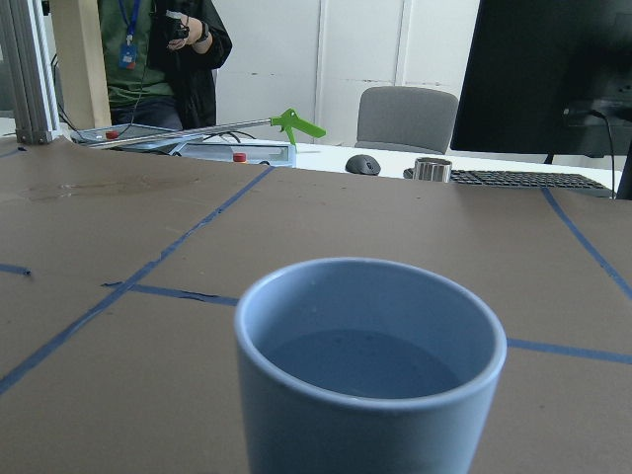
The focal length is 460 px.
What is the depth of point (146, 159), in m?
0.718
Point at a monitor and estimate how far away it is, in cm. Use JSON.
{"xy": [549, 69], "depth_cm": 68.4}
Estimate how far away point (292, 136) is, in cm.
124.9
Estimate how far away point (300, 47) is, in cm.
244.3
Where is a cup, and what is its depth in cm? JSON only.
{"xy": [371, 359], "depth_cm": 17.8}
